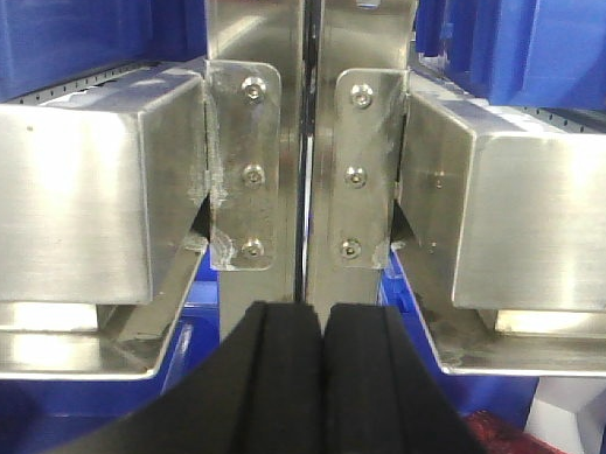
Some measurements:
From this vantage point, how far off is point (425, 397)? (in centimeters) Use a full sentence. From where the picture was taken, point (425, 397) is about 8.5 centimeters away.
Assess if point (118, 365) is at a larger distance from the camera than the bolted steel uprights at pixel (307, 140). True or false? false
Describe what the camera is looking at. The camera faces a shiny metal structure with two upright posts side by side and a bulky metal piece on either side. Blue surfaces show above and below it, and the dark fingers of a gripper reach in from the bottom. Something red and something white are partly visible at the lower right.
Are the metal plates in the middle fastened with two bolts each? No, each of those plates has three bolts.
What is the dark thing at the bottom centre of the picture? It looks like the pair of black fingers of the gripper that the camera is mounted on.
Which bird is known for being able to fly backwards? The hummingbird
